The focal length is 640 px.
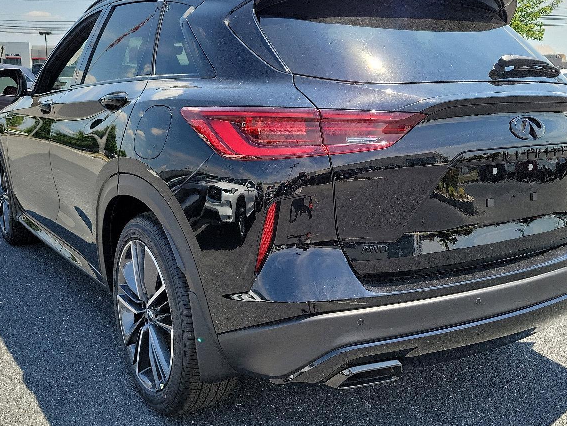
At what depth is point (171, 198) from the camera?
228 cm

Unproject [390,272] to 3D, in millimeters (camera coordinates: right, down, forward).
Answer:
(348, 194, 2067)

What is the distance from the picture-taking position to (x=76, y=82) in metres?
3.64

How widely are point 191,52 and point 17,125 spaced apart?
2337mm

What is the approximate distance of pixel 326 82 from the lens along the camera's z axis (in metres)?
2.12

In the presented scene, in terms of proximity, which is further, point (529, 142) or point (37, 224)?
point (37, 224)

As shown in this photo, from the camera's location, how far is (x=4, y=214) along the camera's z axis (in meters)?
5.28

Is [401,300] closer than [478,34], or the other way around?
[401,300]

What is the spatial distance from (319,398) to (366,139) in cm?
132

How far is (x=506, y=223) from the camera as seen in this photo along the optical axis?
7.48 ft

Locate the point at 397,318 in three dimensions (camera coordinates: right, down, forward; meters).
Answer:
(0.36, 0.33, 2.01)

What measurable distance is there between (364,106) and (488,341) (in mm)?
929

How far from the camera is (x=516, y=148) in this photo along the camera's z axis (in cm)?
223

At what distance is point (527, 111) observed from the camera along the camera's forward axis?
227 cm

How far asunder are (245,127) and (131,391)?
1466 millimetres

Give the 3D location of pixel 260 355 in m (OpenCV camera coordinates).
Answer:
(-0.07, 0.46, 2.05)

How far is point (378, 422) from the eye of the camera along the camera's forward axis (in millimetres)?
2603

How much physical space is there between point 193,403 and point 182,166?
0.92 m

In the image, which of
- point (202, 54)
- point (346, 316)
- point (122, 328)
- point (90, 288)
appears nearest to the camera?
point (346, 316)

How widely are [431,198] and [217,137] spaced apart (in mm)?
733

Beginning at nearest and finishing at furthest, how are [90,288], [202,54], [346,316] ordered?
1. [346,316]
2. [202,54]
3. [90,288]

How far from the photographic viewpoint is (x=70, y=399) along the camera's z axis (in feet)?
9.13

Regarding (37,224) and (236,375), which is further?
(37,224)
